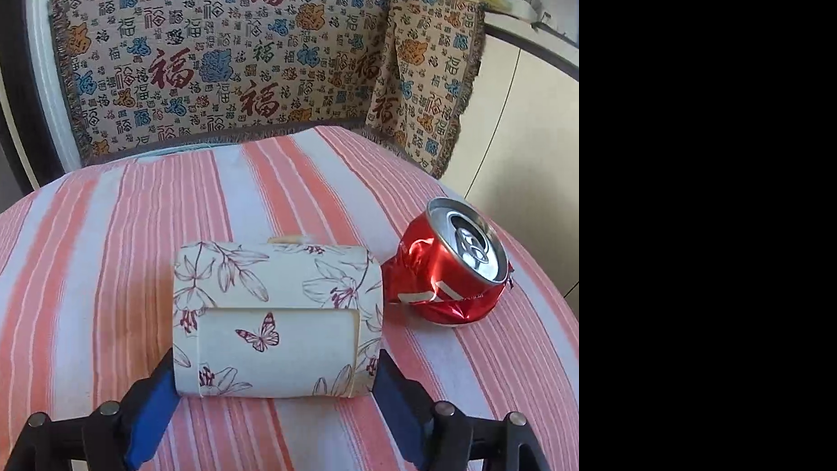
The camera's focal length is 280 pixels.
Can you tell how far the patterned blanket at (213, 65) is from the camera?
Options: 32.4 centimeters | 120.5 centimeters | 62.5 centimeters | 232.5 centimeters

62.5 centimeters

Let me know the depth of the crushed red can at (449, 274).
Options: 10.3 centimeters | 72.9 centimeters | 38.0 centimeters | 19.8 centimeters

10.3 centimeters

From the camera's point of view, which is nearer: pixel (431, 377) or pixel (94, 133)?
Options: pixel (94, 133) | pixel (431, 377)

pixel (431, 377)

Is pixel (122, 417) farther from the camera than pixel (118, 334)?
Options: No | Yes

No

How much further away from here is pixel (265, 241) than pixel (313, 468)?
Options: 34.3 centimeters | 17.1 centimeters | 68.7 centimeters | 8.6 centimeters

8.6 centimeters

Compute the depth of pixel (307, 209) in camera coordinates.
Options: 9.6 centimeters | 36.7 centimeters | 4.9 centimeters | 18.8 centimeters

18.8 centimeters

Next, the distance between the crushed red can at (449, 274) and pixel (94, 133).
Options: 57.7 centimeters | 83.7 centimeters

83.7 centimeters

